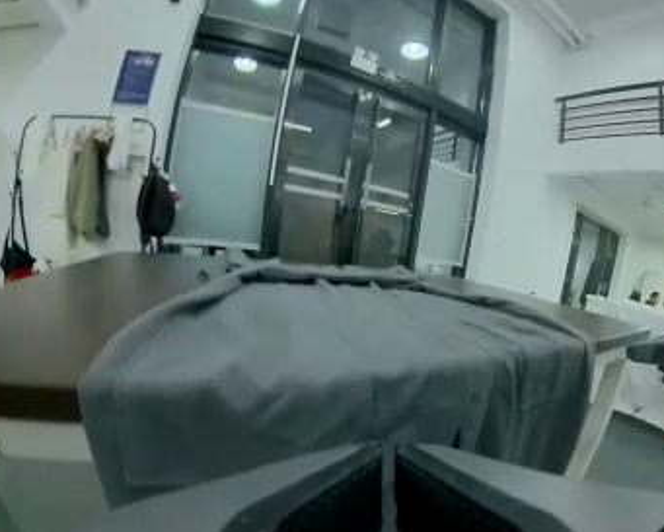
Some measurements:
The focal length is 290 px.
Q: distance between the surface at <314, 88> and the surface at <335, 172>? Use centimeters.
roughly 85 centimetres

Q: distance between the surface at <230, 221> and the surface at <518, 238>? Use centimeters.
roughly 352 centimetres

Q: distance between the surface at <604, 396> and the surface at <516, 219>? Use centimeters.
roughly 358 centimetres

